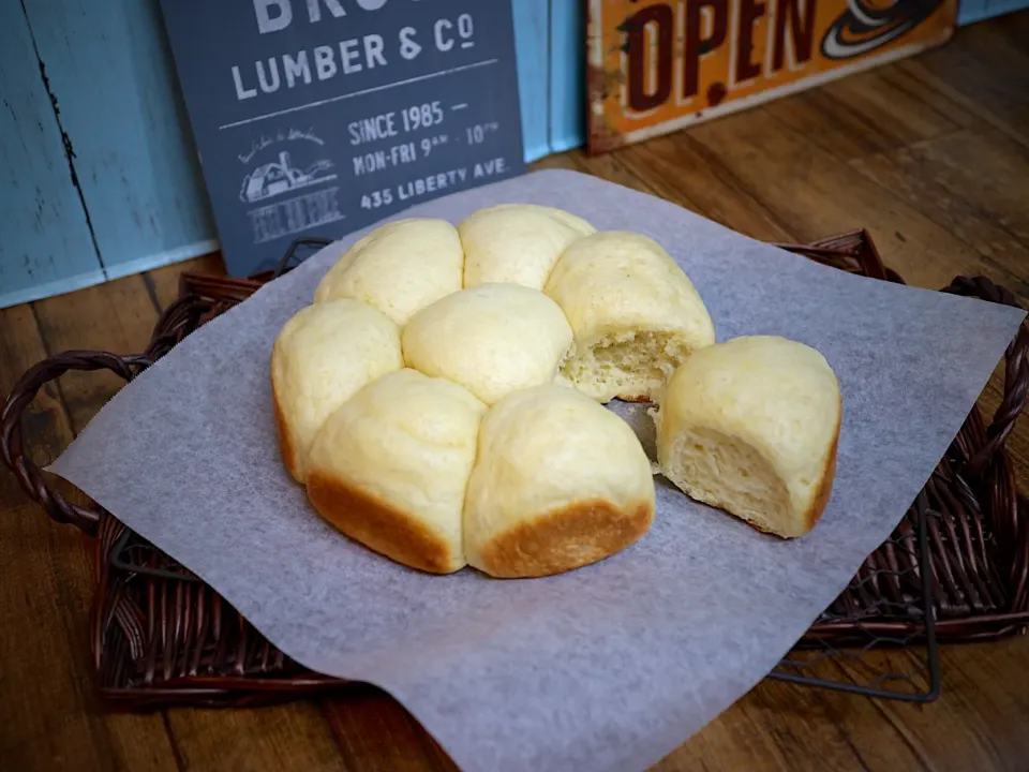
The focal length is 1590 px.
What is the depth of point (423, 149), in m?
0.798
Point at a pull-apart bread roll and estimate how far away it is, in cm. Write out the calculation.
Pixel: (752, 432)
Opposite edges: (710, 346), (804, 533)
Apparent size = sqrt((804 - 710)**2 + (533 - 346)**2) = 209 px
Actual size ~ 7.7 cm
Depth = focal length * actual size / apparent size = 1590 * 7.7 / 209 = 58.6 cm
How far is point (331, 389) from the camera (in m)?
0.593
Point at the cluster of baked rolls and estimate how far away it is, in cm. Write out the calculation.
Pixel: (524, 392)
Opposite edges: (271, 371), (837, 422)
Apparent size = sqrt((837 - 271)**2 + (422 - 371)**2) = 568 px
Actual size ~ 21.1 cm
Depth = focal length * actual size / apparent size = 1590 * 21.1 / 568 = 59.1 cm
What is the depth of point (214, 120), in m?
0.733
